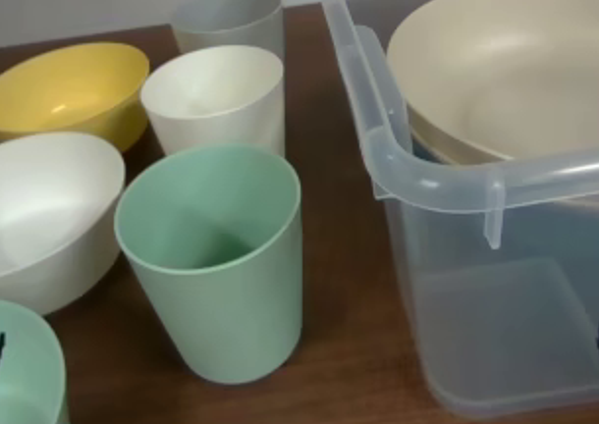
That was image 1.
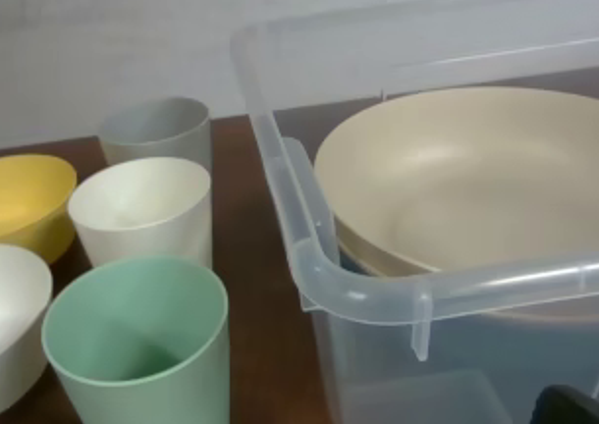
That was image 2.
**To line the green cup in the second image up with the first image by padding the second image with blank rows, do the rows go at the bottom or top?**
Bottom.

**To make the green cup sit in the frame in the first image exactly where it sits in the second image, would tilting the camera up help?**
Yes.

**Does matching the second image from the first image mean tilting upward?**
Yes.

